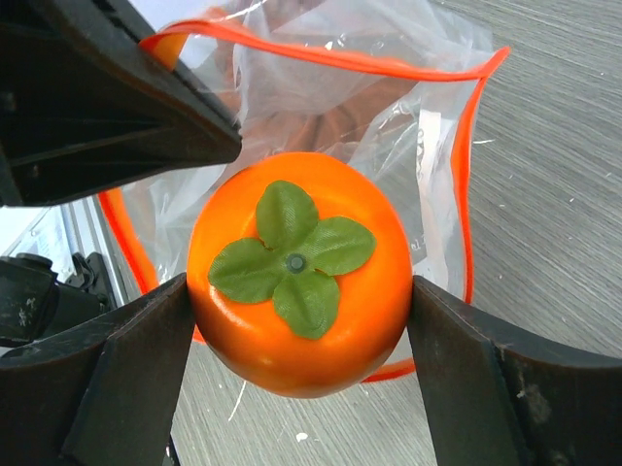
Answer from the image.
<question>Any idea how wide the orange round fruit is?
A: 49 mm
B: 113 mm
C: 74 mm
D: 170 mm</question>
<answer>C</answer>
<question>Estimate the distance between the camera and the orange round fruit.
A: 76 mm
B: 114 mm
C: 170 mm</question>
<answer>B</answer>
